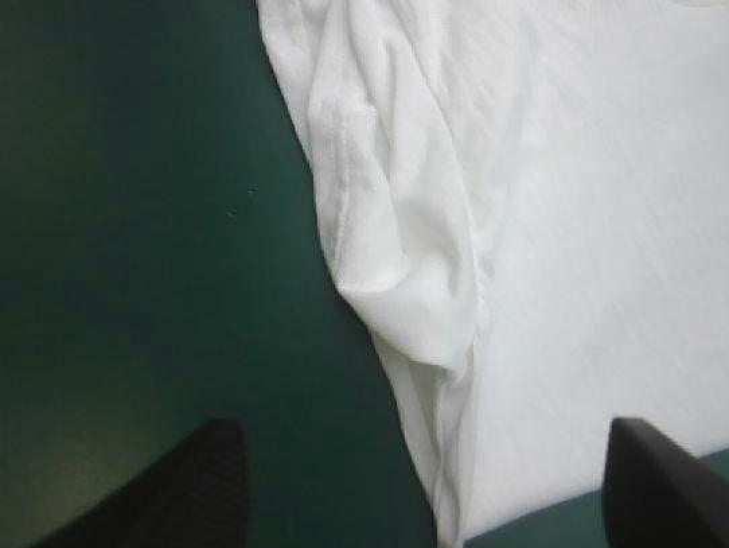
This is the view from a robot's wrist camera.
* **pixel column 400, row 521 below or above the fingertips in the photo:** below
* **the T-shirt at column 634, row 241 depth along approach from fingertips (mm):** 195
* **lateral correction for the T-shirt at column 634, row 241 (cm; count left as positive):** -9.7
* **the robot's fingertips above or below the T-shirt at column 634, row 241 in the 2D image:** below
